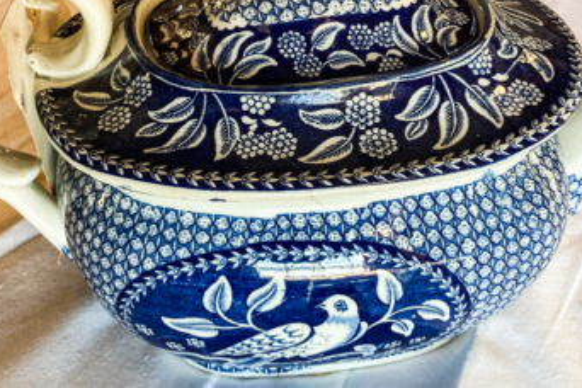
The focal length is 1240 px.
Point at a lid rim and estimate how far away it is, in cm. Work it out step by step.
Location: (315, 85)
Edge pixels: (135, 55), (492, 31)
Apparent size = √((492 - 135)² + (55 - 31)²) = 358 px
True size ≈ 11.8 cm
Distance = focal length × true size / apparent size = 1240 × 11.8 / 358 = 40.9 cm
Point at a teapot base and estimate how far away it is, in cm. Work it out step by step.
Location: (315, 368)
Edge pixels: (189, 365), (455, 337)
Apparent size = √((455 - 189)² + (365 - 337)²) = 267 px
True size ≈ 9.3 cm
Distance = focal length × true size / apparent size = 1240 × 9.3 / 267 = 43.2 cm
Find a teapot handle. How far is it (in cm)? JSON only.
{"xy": [39, 57], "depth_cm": 40.6}
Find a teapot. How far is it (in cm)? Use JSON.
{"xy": [298, 142], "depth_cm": 37.2}
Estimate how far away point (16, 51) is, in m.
0.407
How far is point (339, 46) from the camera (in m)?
0.395
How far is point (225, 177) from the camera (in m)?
0.360
